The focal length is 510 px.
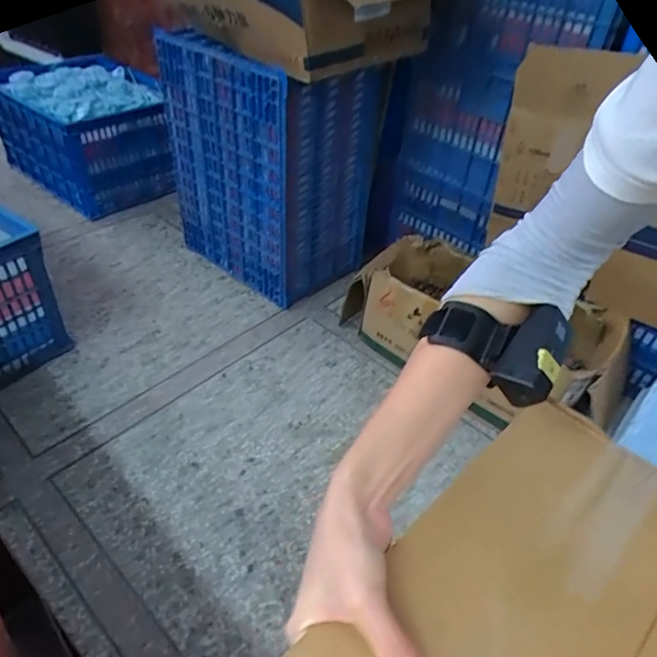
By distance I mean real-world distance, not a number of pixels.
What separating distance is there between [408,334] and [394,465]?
130.0 centimetres

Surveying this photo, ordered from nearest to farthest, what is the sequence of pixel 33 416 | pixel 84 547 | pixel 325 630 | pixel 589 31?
pixel 325 630 → pixel 84 547 → pixel 589 31 → pixel 33 416

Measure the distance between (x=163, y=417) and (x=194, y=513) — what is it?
332 millimetres

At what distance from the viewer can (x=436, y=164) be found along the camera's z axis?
1.842 metres

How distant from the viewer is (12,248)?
1.311 meters

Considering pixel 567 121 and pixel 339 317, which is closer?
pixel 567 121

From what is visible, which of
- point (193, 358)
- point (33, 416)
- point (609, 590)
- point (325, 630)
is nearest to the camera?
point (325, 630)

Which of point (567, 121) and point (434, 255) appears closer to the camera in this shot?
point (567, 121)

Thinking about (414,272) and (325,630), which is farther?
(414,272)

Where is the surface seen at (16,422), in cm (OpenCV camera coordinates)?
(-86.0, 26.0, 141.3)

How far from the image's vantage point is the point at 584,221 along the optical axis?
13.51 inches

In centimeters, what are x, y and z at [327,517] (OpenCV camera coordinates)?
(-0.1, 11.6, 31.2)

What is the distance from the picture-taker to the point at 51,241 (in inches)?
79.84

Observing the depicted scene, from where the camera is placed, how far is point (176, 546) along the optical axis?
1178 mm

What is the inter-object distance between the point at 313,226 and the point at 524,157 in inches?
28.31

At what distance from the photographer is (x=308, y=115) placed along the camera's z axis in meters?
1.518

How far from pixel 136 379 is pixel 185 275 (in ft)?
1.921

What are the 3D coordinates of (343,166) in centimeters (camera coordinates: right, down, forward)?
(5.3, -56.6, 178.9)

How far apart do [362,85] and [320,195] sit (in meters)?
0.370

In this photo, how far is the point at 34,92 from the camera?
195.2 centimetres

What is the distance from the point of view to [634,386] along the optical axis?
1514mm

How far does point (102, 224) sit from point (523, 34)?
1701mm

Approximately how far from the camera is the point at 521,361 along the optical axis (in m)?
0.333
